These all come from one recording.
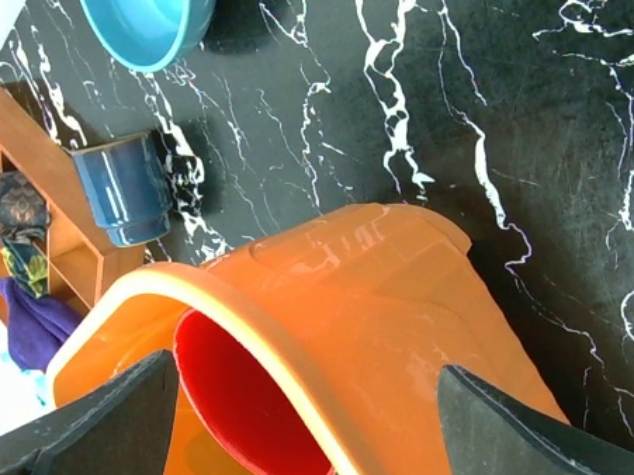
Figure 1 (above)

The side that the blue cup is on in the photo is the left.
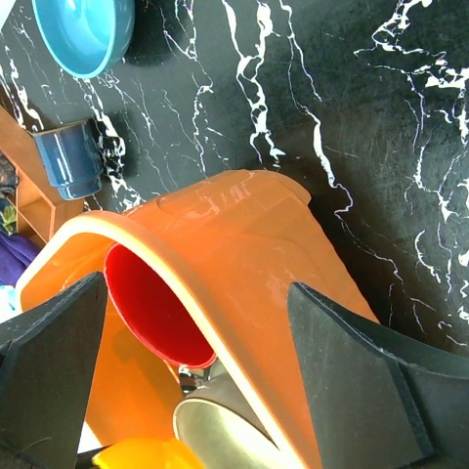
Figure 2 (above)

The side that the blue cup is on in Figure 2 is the left.
